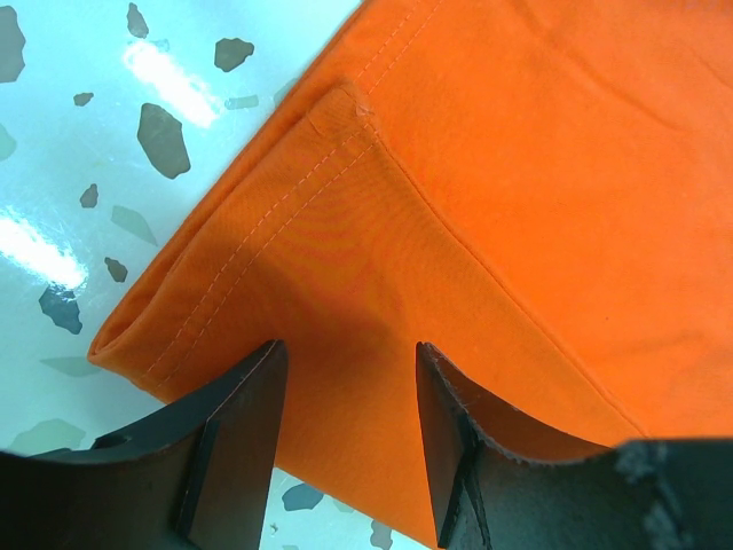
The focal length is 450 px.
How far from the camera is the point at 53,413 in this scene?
5.13 inches

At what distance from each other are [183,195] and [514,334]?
0.445 feet

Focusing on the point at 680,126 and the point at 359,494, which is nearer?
the point at 359,494

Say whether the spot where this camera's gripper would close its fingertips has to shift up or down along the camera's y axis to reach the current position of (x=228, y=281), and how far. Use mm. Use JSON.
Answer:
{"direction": "up", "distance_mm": 24}

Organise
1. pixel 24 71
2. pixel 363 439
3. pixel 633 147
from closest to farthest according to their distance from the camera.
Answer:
pixel 24 71
pixel 363 439
pixel 633 147

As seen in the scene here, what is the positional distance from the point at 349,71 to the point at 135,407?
126 millimetres

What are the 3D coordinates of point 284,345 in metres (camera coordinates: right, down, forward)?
(-0.029, 0.021, 0.143)

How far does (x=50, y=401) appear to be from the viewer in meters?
0.129

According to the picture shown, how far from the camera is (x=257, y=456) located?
0.108 m

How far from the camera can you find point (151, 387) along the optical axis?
0.135 m

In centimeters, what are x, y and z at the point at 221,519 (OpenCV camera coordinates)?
(-2.9, 4.5, 8.4)

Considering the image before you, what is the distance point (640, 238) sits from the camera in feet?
0.670

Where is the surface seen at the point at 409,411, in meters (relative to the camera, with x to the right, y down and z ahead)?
(0.014, 0.052, 0.175)

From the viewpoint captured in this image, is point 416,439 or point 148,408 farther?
point 416,439

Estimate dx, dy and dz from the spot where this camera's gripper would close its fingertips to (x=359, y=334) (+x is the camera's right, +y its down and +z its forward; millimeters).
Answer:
(3, -5, 12)

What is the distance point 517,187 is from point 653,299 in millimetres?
100

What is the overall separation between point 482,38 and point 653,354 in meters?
0.170

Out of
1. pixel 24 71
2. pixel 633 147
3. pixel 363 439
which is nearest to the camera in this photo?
pixel 24 71

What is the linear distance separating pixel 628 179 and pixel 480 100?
0.083 metres

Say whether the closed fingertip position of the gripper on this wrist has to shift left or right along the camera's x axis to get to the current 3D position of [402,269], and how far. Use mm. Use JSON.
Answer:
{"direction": "right", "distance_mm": 19}

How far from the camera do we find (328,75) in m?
0.141

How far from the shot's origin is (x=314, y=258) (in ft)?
0.488

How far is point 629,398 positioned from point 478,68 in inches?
6.77

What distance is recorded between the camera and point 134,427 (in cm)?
8.0

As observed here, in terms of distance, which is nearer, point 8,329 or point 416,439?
point 8,329

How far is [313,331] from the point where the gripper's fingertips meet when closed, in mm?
15

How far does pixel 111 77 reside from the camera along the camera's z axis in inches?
4.79
